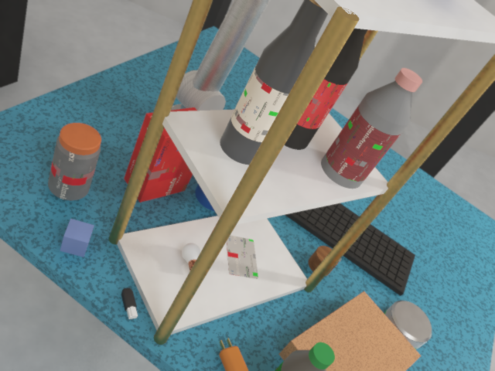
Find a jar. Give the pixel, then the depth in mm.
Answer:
[74, 161], 770 mm

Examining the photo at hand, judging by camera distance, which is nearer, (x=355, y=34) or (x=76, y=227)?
(x=355, y=34)

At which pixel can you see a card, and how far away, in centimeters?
[241, 257], 88.4 centimeters

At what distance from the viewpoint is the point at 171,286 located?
0.79m

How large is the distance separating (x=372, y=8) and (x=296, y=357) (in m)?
0.43

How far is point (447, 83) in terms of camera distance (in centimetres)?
325.8

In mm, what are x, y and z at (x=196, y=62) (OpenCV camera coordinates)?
(-133, -319, 1305)

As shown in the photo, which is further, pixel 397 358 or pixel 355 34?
pixel 397 358

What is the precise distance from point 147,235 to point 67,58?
6.148ft

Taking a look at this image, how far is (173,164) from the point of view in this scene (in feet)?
2.85

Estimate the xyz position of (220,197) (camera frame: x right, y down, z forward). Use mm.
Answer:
(-31, 14, 582)

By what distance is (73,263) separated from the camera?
75.9 centimetres

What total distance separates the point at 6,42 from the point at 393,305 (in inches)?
69.95

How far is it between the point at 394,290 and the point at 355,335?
0.21 meters

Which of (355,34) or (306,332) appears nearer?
(355,34)

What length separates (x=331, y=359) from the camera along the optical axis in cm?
62.6

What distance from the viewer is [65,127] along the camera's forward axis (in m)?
0.78

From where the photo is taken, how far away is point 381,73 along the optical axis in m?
3.25

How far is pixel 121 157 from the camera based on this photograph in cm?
95.6
